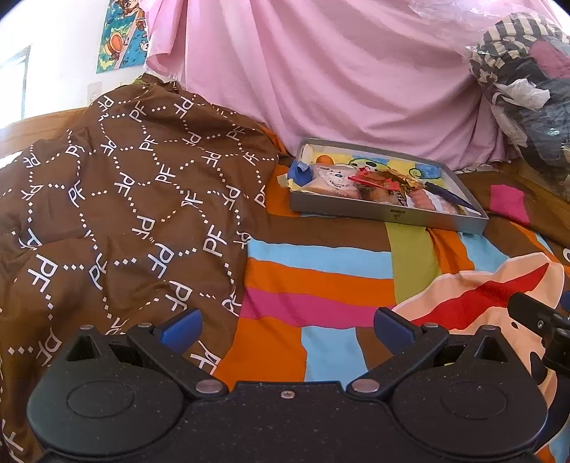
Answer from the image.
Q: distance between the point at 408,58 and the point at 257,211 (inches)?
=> 21.8
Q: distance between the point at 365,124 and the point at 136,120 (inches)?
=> 18.8
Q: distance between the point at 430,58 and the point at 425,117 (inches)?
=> 6.9
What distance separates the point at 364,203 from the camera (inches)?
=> 15.2
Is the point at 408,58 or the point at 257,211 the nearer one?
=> point at 257,211
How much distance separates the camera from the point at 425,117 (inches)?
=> 21.2
